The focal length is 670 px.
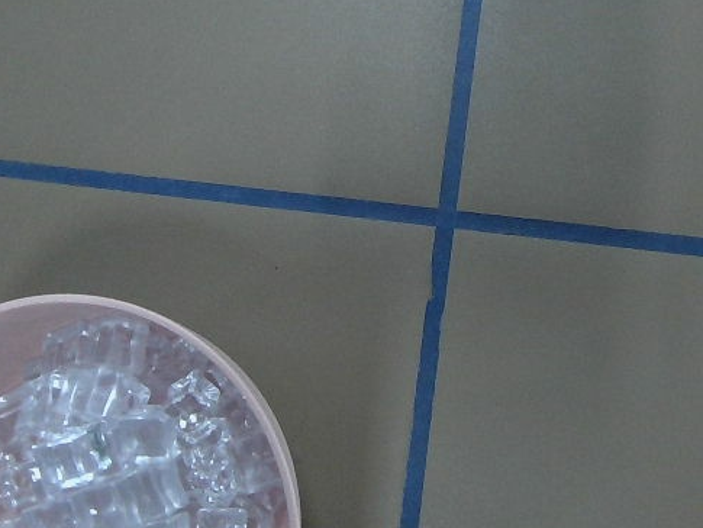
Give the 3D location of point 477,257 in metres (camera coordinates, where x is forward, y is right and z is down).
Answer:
(0.361, 0.068, -0.004)

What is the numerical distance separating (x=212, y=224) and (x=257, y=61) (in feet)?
0.32

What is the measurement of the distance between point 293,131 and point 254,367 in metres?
0.13

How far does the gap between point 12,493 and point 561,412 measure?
0.28m

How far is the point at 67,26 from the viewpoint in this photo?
396 millimetres

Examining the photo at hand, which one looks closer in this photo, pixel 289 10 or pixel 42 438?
pixel 42 438

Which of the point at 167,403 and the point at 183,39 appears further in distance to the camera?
the point at 183,39

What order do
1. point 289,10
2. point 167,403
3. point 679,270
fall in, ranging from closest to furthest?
point 167,403 < point 679,270 < point 289,10

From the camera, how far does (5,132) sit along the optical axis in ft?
1.30

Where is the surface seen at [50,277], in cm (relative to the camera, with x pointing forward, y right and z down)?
(39.1, -17.1, 0.8)

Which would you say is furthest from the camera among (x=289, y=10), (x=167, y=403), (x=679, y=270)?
(x=289, y=10)

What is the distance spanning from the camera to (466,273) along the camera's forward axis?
361 millimetres

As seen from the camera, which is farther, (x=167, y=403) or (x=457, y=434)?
(x=457, y=434)

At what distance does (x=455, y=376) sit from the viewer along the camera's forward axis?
1.180 feet

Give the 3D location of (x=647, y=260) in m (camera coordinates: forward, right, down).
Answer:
(0.349, 0.157, -0.002)

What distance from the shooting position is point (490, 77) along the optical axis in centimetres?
36.3

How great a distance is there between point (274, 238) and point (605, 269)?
0.591 ft

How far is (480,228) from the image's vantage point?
0.36 metres

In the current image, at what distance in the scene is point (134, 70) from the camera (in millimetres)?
389

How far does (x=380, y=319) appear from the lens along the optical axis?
0.37 metres

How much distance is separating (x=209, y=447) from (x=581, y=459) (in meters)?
0.19

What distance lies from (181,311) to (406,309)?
0.12 m

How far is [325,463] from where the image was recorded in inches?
14.43
